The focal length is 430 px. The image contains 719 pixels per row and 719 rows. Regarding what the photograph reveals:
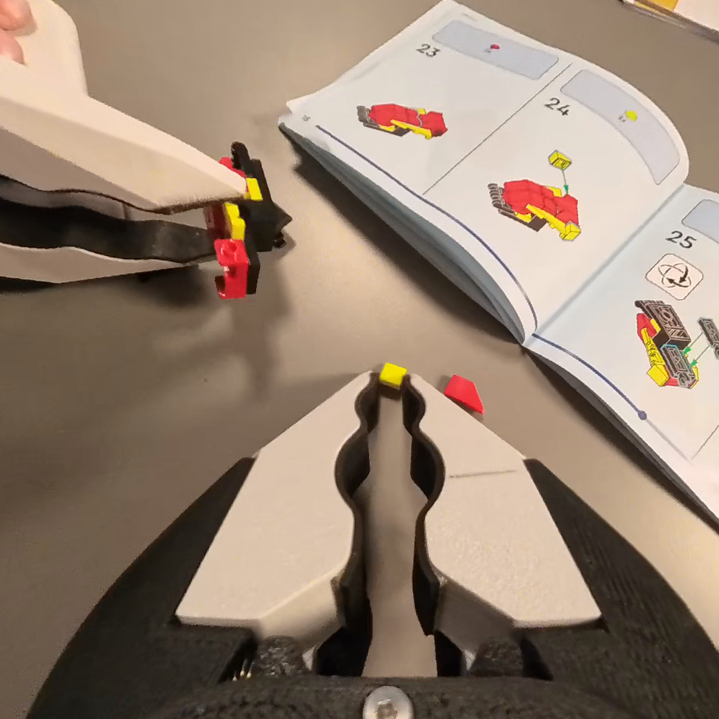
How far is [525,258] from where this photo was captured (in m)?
0.148

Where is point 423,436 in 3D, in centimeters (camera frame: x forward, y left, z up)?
(10.1, -1.6, -1.9)

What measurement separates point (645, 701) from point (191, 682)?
0.059m

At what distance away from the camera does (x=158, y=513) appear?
0.143 metres

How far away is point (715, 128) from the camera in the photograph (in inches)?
7.47

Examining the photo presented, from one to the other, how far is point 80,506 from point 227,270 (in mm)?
92

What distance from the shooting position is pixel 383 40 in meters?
0.211

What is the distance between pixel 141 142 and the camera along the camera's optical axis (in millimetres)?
123

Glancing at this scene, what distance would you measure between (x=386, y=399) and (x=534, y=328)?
0.060 meters

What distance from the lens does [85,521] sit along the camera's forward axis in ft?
0.468

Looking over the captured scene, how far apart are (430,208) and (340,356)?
6.0cm

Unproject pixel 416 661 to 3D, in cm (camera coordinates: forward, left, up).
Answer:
(12.3, -1.9, -9.6)

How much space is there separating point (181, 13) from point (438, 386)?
0.660ft

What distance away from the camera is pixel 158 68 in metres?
0.208

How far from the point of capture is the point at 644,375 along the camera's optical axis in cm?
14.4

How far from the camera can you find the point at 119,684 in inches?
2.12

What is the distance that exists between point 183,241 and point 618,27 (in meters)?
0.217

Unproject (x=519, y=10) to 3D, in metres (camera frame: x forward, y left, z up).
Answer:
(0.215, -0.075, 0.156)
